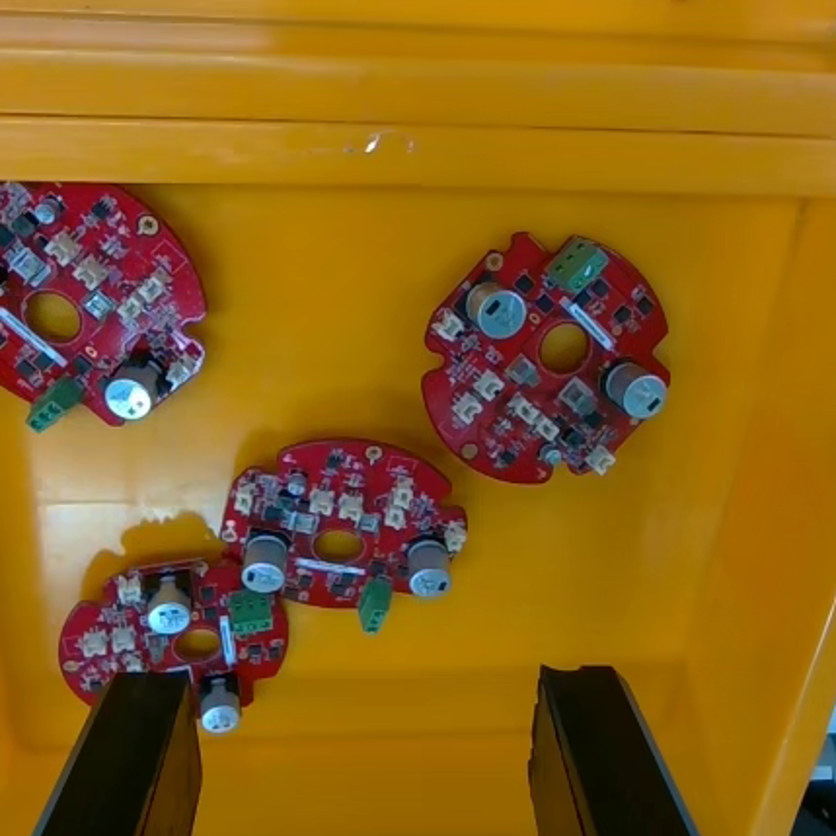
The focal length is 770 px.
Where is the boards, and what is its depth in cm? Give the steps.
Pixel: (548, 353)
Edges: (460, 455), (633, 267)
Apparent size = √((633 − 460)² + (455 − 267)²) = 255 px
Physical size ≈ 9.0 cm
Distance from the camera = focal length × physical size ÷ apparent size = 770 × 9.0 ÷ 255 = 27.2 cm
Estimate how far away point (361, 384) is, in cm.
27.9
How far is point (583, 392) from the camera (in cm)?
27.7
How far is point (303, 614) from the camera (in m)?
0.322
